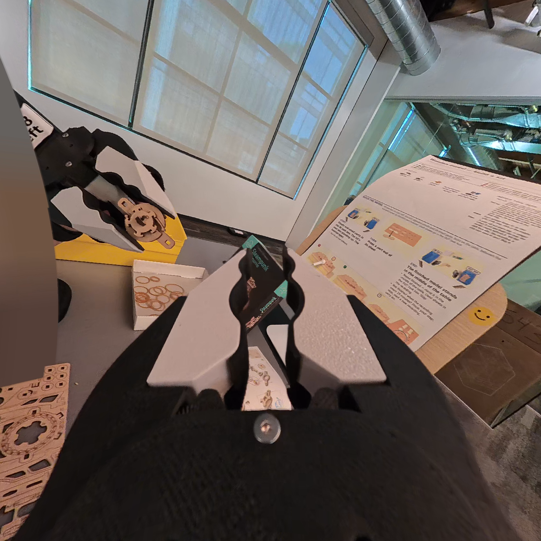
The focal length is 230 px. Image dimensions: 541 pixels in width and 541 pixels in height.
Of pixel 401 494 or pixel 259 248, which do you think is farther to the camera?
pixel 259 248

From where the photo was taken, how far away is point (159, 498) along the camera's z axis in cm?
4.1

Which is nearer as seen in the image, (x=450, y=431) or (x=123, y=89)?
(x=450, y=431)

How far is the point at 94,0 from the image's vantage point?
1.775 meters

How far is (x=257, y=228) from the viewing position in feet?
11.800

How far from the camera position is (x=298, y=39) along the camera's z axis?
8.290 feet

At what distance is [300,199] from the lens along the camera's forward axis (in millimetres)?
3674

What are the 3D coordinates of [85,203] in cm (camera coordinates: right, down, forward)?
(-15.5, -5.7, 19.0)

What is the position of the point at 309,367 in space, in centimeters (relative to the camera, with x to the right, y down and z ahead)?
(1.2, 2.9, 6.8)

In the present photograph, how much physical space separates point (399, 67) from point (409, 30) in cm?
52.4

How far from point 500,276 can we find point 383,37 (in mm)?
4025

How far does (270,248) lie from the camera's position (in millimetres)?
3466

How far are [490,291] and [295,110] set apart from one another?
337.2cm

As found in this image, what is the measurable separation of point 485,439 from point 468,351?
653mm

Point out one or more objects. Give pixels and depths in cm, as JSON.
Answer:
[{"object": "black box", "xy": [260, 286], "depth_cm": 46.8}, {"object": "large instruction sheet", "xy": [424, 248], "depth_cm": 35.9}, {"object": "round assembly", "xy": [143, 223], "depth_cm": 17.6}, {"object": "punched plywood parts sheet", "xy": [29, 433], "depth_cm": 23.8}]

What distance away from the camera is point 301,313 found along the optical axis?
0.086 m

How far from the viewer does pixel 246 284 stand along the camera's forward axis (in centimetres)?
10.5

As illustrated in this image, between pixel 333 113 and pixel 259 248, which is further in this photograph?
pixel 333 113
